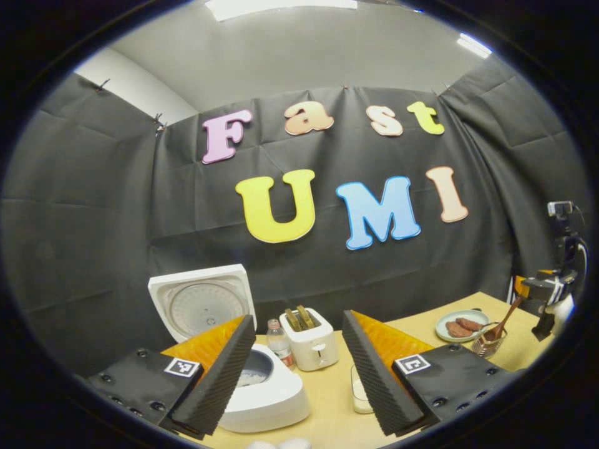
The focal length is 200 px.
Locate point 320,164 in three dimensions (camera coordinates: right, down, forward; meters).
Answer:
(0.099, -0.323, 0.897)

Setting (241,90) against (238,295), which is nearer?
(238,295)

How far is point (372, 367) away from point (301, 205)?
0.818 metres

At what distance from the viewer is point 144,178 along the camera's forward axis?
0.844 meters

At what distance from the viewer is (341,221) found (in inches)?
33.98

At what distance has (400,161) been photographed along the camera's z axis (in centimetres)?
86.1

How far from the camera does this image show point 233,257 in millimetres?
864

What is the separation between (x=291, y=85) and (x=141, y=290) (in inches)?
111.41

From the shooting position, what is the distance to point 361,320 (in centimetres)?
12.4

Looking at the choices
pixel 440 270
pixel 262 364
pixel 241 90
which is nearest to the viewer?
pixel 262 364

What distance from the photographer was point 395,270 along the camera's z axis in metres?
0.821

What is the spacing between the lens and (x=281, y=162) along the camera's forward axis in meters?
0.911

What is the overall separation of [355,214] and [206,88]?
268.7cm

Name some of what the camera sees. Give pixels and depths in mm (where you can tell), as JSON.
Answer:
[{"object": "toaster", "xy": [309, 337], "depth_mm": 494}, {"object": "rice cooker", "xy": [264, 393]}]

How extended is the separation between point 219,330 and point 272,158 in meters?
0.924

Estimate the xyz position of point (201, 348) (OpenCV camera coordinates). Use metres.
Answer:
(-0.057, 0.082, 0.083)

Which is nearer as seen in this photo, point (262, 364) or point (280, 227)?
point (262, 364)

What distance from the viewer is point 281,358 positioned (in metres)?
0.506
